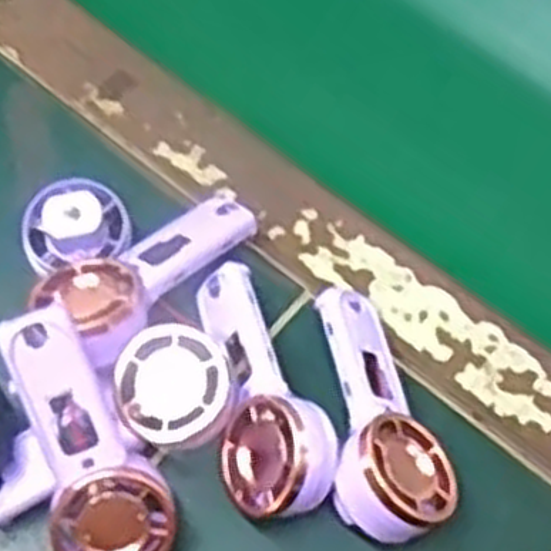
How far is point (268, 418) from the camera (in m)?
0.374
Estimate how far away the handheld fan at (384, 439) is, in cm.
39.1
